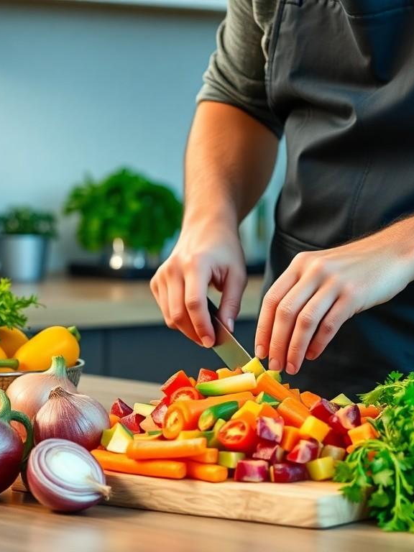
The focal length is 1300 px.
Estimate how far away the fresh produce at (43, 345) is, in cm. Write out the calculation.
Edges: (14, 354), (79, 345)
Real size: about 7.5 cm
Size in pixels = sqrt((79 - 14)^2 + (354 - 345)^2) = 66 px
Depth = focal length * real size / size in pixels = 1300 * 7.5 / 66 = 147.7 cm
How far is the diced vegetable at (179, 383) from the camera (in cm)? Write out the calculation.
Edges: (161, 391), (192, 379)
Real size: about 3.4 cm
Size in pixels = sqrt((192 - 161)^2 + (391 - 379)^2) = 33 px
Depth = focal length * real size / size in pixels = 1300 * 3.4 / 33 = 133.9 cm
